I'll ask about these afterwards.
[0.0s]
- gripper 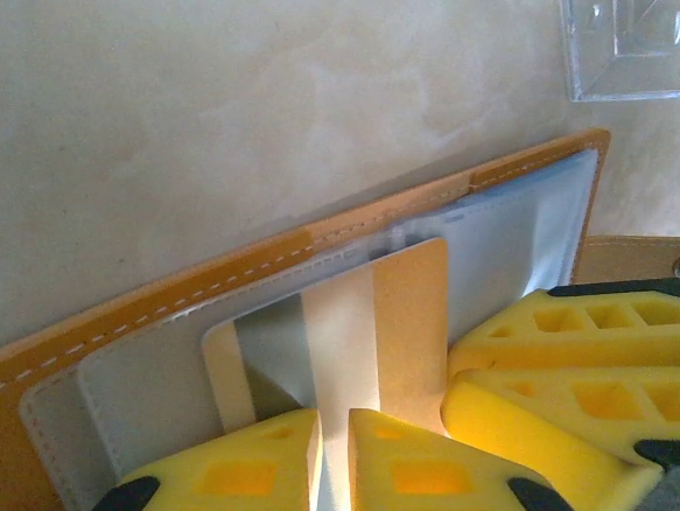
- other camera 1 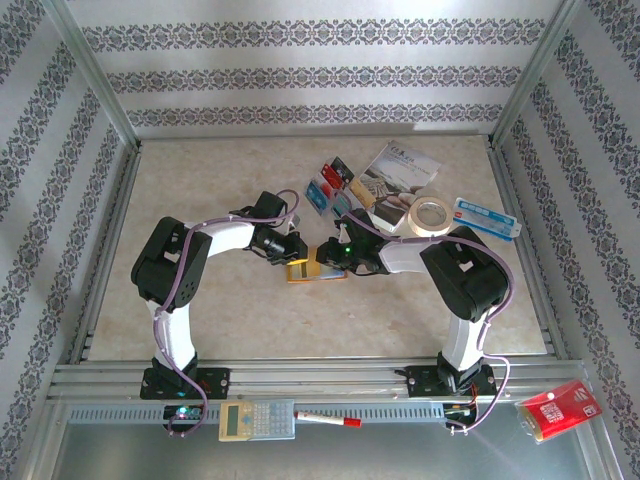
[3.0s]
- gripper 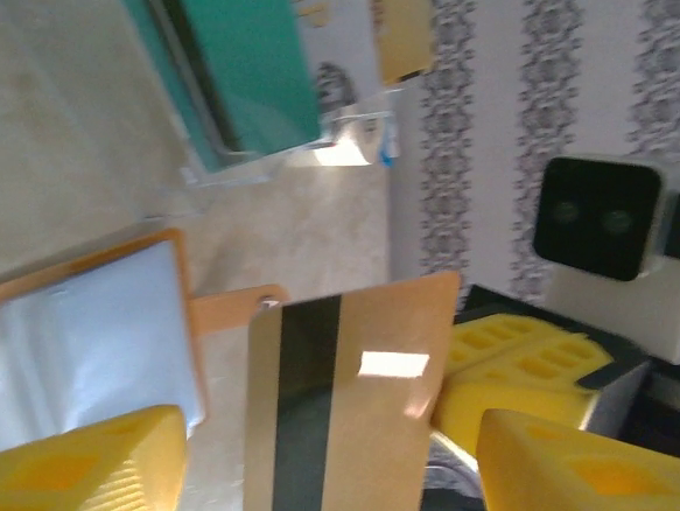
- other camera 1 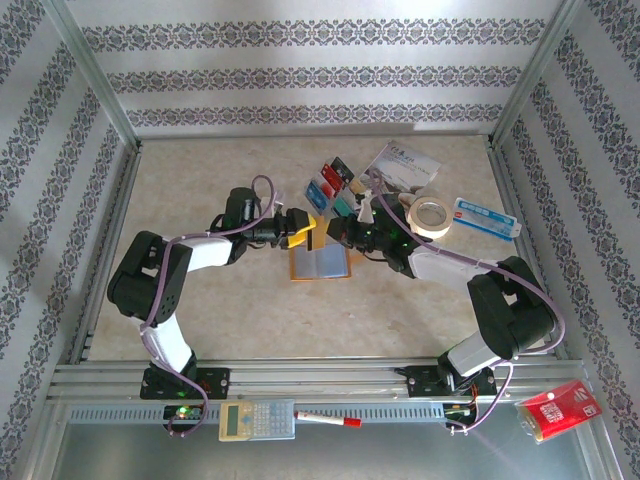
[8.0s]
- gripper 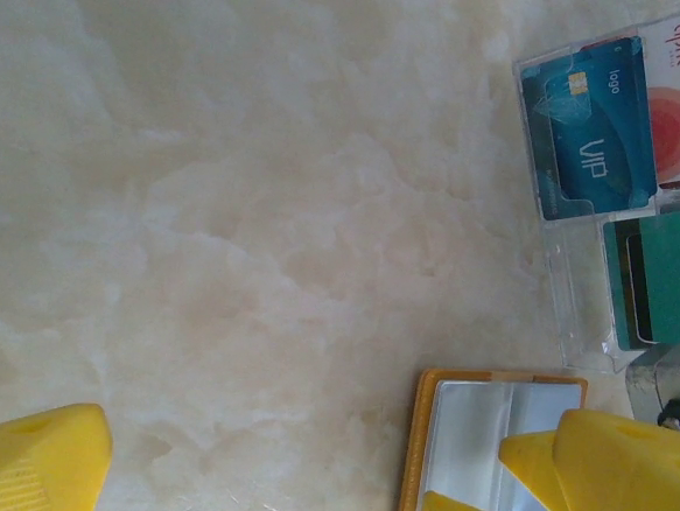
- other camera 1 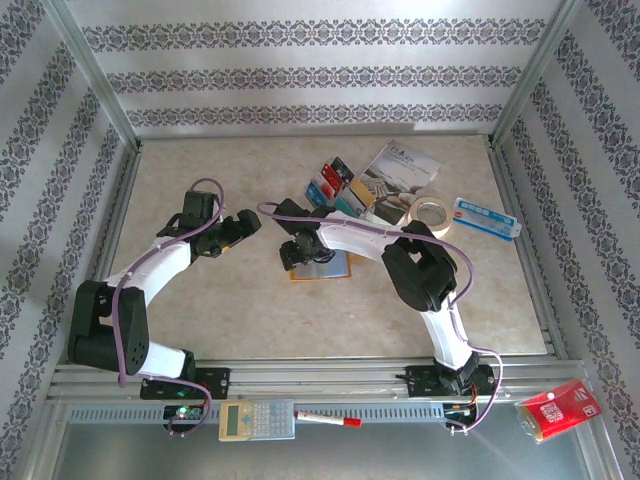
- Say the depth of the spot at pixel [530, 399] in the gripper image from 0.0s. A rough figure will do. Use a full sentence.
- The estimated depth of the spot at pixel [530, 399] in the gripper image from 0.0s from the camera is 0.09 m.
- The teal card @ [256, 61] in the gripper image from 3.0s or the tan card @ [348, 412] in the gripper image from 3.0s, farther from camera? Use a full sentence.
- Looking at the teal card @ [256, 61] in the gripper image from 3.0s and the tan card @ [348, 412] in the gripper image from 3.0s, the one further back is the teal card.
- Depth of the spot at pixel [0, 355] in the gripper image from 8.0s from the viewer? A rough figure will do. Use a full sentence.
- The camera is separated from the spot at pixel [0, 355] in the gripper image from 8.0s by 0.13 m.
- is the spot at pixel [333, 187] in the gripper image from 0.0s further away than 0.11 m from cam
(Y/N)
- N.
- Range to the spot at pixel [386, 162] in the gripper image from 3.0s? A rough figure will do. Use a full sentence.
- Judging by eye, the spot at pixel [386, 162] in the gripper image from 3.0s is 0.61 m from the camera.
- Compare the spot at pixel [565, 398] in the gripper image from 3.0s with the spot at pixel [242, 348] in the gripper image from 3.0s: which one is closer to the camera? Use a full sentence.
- Of the spot at pixel [242, 348] in the gripper image from 3.0s and the spot at pixel [565, 398] in the gripper image from 3.0s, the one nearer the lens is the spot at pixel [565, 398] in the gripper image from 3.0s.
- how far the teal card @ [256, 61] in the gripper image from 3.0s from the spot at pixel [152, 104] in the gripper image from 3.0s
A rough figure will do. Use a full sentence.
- The vector from the teal card @ [256, 61] in the gripper image from 3.0s to the spot at pixel [152, 104] in the gripper image from 3.0s has a length of 0.05 m.
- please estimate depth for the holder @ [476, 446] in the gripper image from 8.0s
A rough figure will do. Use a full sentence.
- From where the picture was taken, the holder @ [476, 446] in the gripper image from 8.0s is about 0.24 m away.
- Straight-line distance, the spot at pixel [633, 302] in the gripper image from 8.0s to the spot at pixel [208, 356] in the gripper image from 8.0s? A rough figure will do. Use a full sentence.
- The actual distance between the spot at pixel [633, 302] in the gripper image from 8.0s and the spot at pixel [208, 356] in the gripper image from 8.0s is close to 0.26 m.
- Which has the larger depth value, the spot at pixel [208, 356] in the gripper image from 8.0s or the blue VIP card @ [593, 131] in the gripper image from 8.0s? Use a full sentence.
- Comparing the spot at pixel [208, 356] in the gripper image from 8.0s with the blue VIP card @ [593, 131] in the gripper image from 8.0s, the object at greater depth is the blue VIP card @ [593, 131] in the gripper image from 8.0s.
